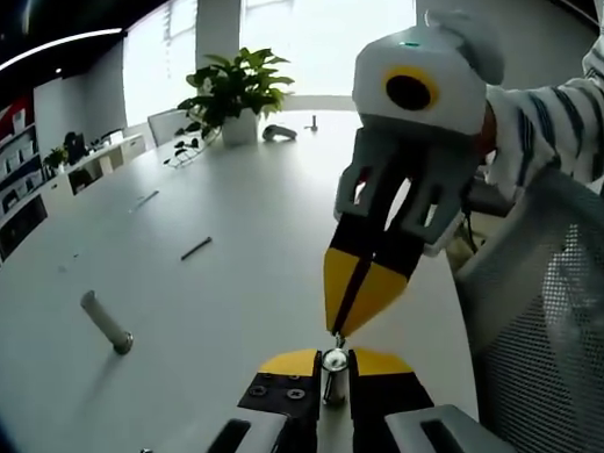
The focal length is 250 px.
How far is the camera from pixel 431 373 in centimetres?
14.3

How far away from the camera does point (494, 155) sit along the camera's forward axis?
151mm

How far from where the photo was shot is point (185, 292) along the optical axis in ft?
0.779

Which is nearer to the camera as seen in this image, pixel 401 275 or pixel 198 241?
pixel 401 275

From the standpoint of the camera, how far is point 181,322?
204 mm

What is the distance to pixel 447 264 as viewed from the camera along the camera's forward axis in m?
0.245

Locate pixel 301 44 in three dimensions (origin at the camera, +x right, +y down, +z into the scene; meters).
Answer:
(-0.063, -1.784, 1.946)

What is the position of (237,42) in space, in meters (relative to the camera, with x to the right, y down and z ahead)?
(-0.748, -1.966, 2.041)

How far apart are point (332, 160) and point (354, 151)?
442 millimetres

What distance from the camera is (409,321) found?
189mm

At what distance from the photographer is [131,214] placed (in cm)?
42.1

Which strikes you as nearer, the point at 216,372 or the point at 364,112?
the point at 364,112

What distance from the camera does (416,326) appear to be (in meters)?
0.183

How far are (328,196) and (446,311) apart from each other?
0.268 meters

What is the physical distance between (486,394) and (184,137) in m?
1.489

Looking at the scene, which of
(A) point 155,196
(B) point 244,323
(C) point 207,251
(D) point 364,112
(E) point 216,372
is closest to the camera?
(D) point 364,112

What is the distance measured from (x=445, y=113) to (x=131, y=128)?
4442 mm
